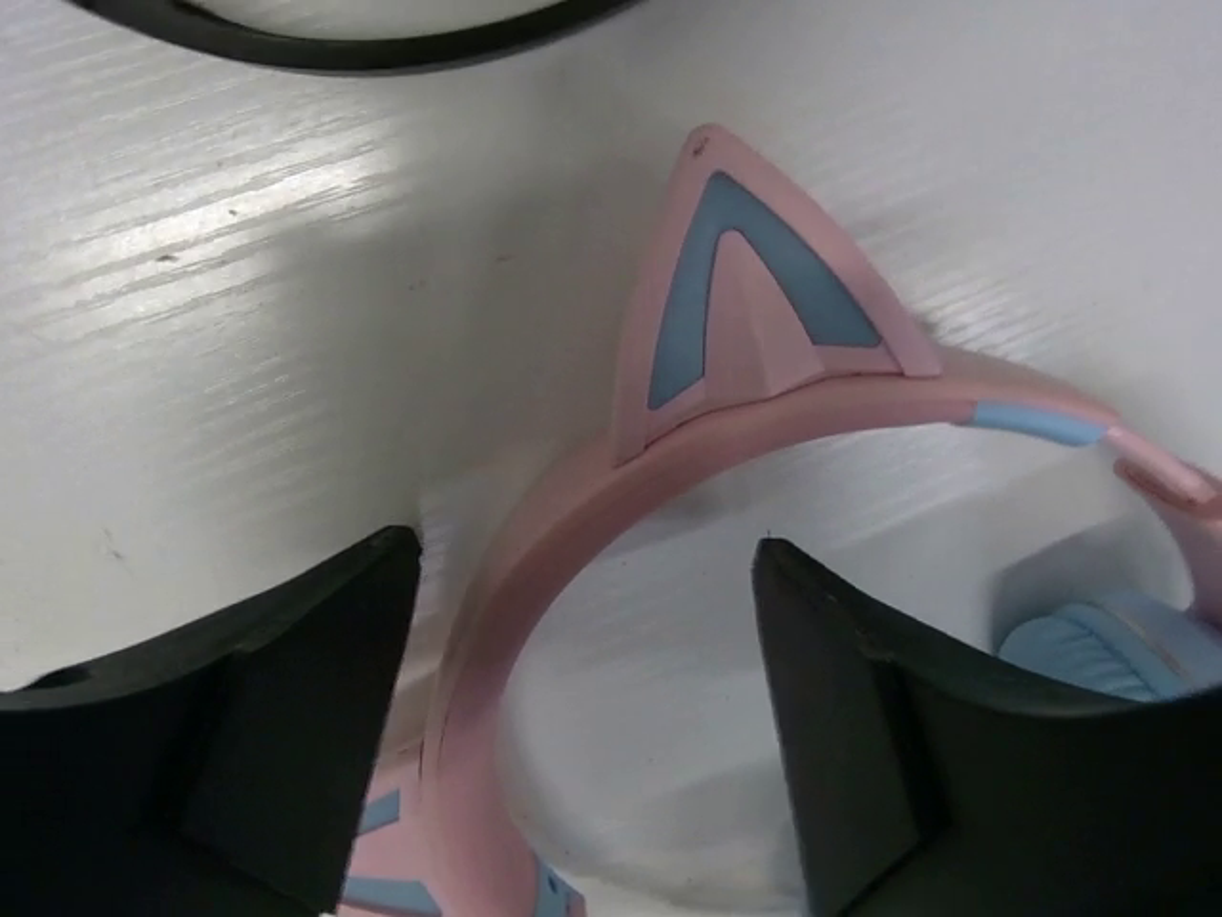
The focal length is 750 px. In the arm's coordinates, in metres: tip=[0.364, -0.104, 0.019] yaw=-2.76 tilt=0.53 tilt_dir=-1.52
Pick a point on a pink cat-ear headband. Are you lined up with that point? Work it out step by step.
Pink cat-ear headband: pixel (770, 342)
Where the gripper would land: (575, 531)
Offset right in the picture ~ 0.027 m
Offset up in the picture ~ 0.046 m
Picture right, in the arm's axes = (cos(yaw), sin(yaw)) = (cos(-2.76), sin(-2.76)) = (-0.928, -0.372)
Picture up, in the arm's axes = (-sin(yaw), cos(yaw)) = (0.372, -0.928)
Move = offset right * picture right + offset up * picture up = 0.027 * (-0.928, -0.372) + 0.046 * (0.372, -0.928) = (-0.008, -0.053) m
New position = tip + move = (0.364, -0.104) + (-0.008, -0.053) = (0.356, -0.157) m
Length of the move = sqrt((-0.008)**2 + (-0.053)**2) = 0.054 m
Lined up (within 0.02 m)? 0.054 >= 0.02, so no
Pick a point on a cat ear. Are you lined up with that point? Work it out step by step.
Cat ear: pixel (757, 304)
Where the gripper would land: (575, 531)
Offset right in the picture ~ 0.024 m
Offset up in the picture ~ 0.052 m
Picture right, in the arm's axes = (cos(yaw), sin(yaw)) = (cos(-2.76), sin(-2.76)) = (-0.928, -0.372)
Picture up, in the arm's axes = (-sin(yaw), cos(yaw)) = (0.372, -0.928)
Move = offset right * picture right + offset up * picture up = 0.024 * (-0.928, -0.372) + 0.052 * (0.372, -0.928) = (-0.003, -0.057) m
New position = tip + move = (0.364, -0.104) + (-0.003, -0.057) = (0.361, -0.161) m
Length of the move = sqrt((-0.003)**2 + (-0.057)**2) = 0.057 m
Lined up (within 0.02 m)? 0.057 >= 0.02, so no
